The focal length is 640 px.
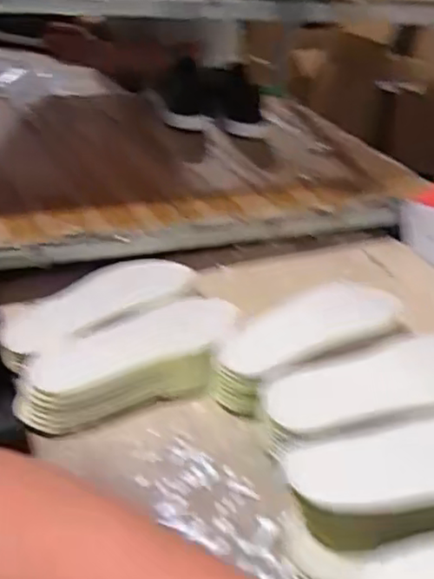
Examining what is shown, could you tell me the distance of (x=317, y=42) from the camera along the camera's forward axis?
2604 mm

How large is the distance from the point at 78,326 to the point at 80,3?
1.066ft

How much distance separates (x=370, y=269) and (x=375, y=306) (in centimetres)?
22.1

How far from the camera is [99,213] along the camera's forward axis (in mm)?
813

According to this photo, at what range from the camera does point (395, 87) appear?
2615 mm

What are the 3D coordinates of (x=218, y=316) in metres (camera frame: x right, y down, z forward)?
(0.000, 0.028, 0.718)

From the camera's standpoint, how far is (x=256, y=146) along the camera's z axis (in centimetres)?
110.5

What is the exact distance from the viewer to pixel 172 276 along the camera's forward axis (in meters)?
0.779

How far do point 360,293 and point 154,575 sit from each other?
578 mm

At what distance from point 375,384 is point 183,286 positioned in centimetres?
24.0

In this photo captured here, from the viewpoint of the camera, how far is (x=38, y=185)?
87.7 cm

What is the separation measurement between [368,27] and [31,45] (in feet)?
4.503

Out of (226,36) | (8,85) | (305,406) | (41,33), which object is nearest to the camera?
(305,406)

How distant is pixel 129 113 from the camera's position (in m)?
1.132

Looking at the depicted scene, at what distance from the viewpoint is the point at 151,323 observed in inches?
27.64

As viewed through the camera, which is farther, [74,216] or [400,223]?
[400,223]

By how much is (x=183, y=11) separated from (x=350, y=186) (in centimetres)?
46.8

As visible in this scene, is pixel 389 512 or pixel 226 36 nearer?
pixel 389 512

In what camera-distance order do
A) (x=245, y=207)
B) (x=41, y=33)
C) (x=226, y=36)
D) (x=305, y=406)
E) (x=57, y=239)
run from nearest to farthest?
(x=305, y=406) → (x=57, y=239) → (x=245, y=207) → (x=41, y=33) → (x=226, y=36)

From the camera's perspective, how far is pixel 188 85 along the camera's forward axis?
1388 millimetres

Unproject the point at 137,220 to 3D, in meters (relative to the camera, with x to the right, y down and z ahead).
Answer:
(-0.103, -0.091, 0.813)

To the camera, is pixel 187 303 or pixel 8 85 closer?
pixel 187 303

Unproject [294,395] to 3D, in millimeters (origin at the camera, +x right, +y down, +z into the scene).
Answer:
(72, 99, 635)
